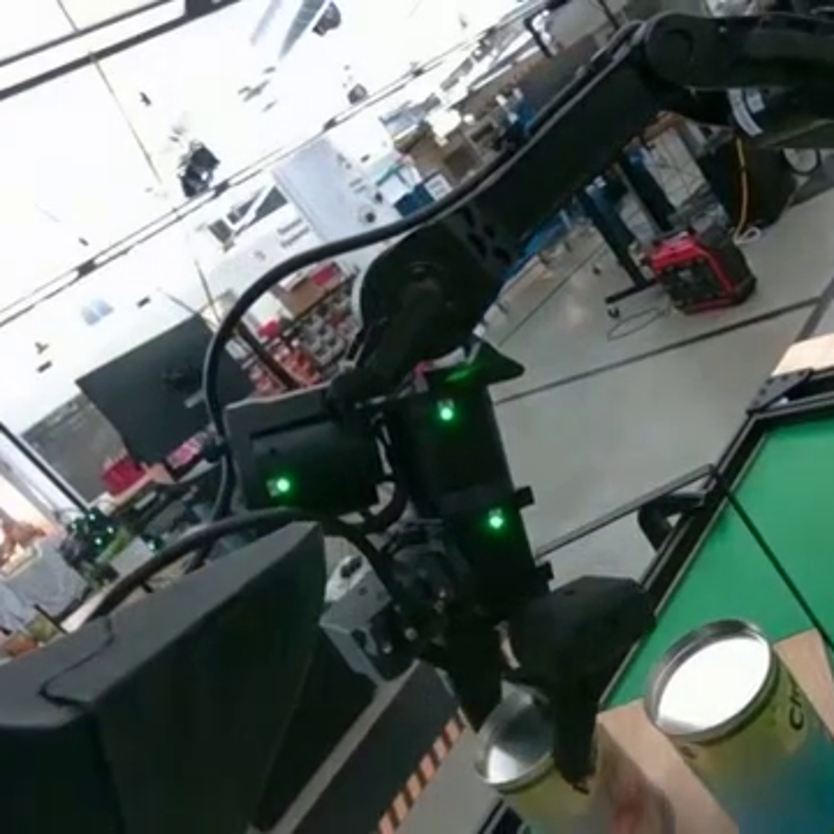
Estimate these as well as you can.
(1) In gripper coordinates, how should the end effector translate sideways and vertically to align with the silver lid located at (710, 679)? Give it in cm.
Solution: 7.6 centimetres right; 17.7 centimetres down
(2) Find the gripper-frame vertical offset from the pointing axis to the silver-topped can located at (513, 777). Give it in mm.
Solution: 241 millimetres down
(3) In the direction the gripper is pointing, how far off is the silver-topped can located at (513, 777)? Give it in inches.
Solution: 7.8 inches
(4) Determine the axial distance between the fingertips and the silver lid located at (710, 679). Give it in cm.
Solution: 19.2 centimetres
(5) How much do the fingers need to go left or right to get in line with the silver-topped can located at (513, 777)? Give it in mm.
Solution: 16 millimetres left
